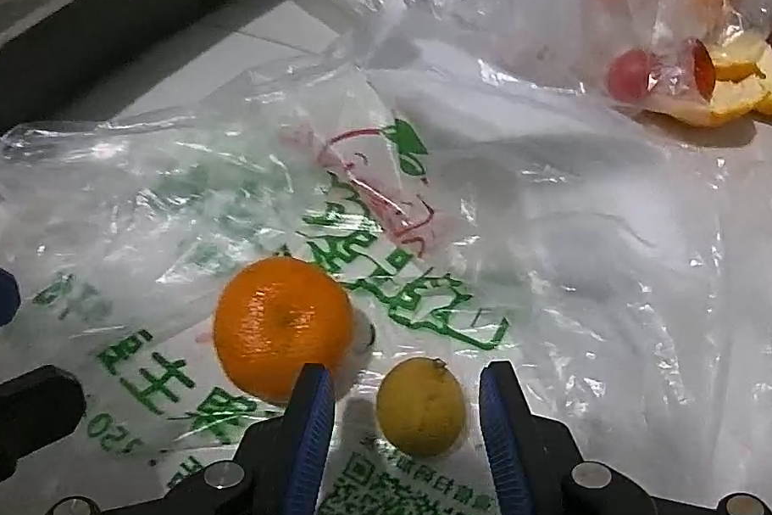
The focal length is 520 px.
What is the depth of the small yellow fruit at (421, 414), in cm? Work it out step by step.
Real size ≈ 2.7 cm
Endpoints: (421, 355), (421, 458)
Size in the image = 458 - 355 = 103 px
Depth = focal length · real size / size in the image = 520 · 2.7 / 103 = 13.6 cm
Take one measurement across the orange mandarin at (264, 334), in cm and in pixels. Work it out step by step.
Real size ≈ 4.0 cm
Endpoints: (219, 359), (346, 292)
Size in the image = √((346 - 219)² + (359 - 292)²) = 144 px
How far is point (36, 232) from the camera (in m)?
0.178
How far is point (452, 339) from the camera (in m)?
0.161
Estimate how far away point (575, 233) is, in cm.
14.9
